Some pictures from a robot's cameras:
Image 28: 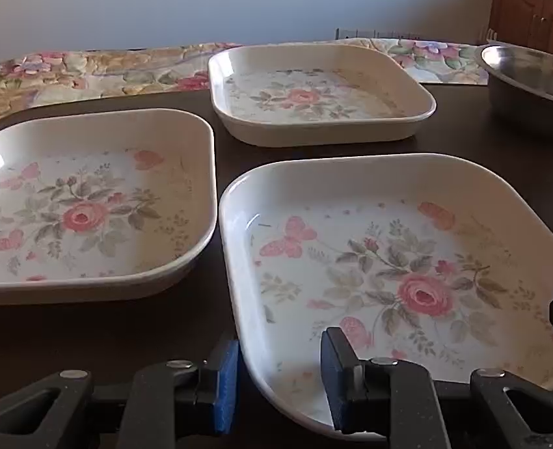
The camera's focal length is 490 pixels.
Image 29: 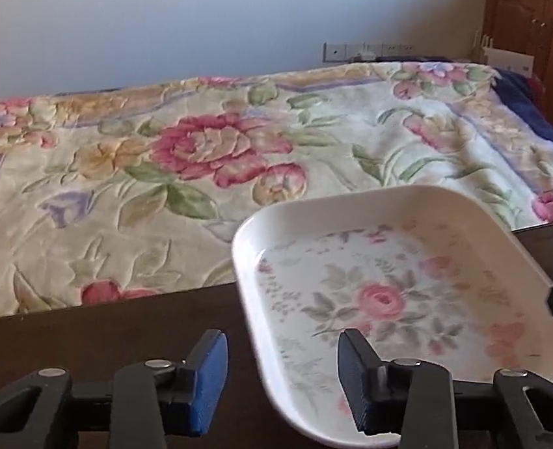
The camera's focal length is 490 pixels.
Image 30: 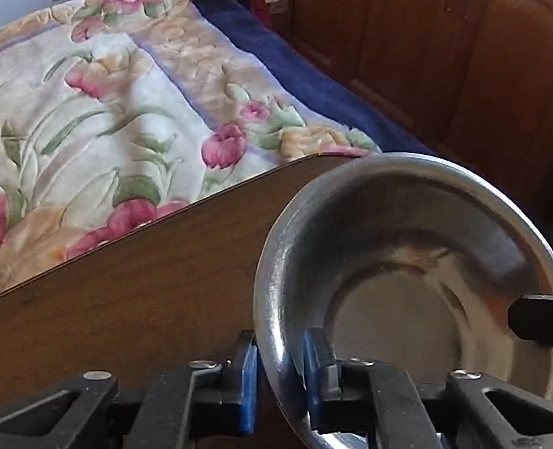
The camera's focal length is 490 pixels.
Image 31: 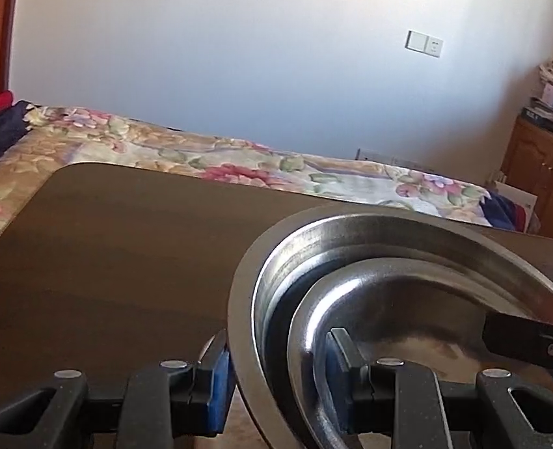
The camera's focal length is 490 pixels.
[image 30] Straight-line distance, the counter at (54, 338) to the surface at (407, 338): 14.7 cm.
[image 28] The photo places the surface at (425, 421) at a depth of 7.5 cm.
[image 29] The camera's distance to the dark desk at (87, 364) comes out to 20.3 cm.
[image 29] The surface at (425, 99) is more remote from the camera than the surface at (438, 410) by 99.8 cm.
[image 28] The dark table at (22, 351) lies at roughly 17.0 cm from the camera.
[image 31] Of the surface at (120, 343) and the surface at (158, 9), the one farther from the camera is the surface at (158, 9).
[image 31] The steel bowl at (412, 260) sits 20.6 cm from the camera.
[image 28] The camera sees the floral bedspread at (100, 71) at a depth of 110.8 cm.
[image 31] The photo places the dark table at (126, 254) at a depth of 34.4 cm.
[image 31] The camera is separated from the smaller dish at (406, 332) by 19.9 cm.
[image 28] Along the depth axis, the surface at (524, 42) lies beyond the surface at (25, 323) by 161.0 cm.
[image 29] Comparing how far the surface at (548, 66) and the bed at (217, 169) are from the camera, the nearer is the bed at (217, 169).
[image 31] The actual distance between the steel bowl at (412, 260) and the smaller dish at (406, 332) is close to 3.1 cm.
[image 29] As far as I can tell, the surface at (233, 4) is 169.7 cm from the camera.
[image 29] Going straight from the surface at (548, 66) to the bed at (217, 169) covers 146.0 cm.
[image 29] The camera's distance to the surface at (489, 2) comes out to 184.4 cm.
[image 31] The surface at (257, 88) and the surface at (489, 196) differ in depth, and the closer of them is the surface at (489, 196).
